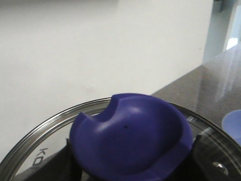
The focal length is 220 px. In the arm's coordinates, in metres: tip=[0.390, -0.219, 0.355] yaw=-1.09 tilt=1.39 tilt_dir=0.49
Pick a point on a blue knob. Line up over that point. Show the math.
Blue knob: at (130, 139)
Going straight down, the gripper lands at: (130, 155)
Gap right in the picture ≈ 0.000 m
Gap up in the picture ≈ 0.010 m
Picture right, in the arm's axes = (cos(yaw), sin(yaw)) = (cos(-1.09), sin(-1.09)) = (0.462, -0.887)
Picture up, in the arm's axes = (-sin(yaw), cos(yaw)) = (0.887, 0.462)
Move = gap right · picture right + gap up · picture up = 0.000 · (0.462, -0.887) + 0.010 · (0.887, 0.462) = (0.009, 0.005) m
New position = tip + move = (0.390, -0.219) + (0.009, 0.005) = (0.399, -0.214) m
Distance to move = √(0.009² + 0.005²) = 0.010 m
Lined up to begin with (within 0.02 m)? 0.010 < 0.02, so yes
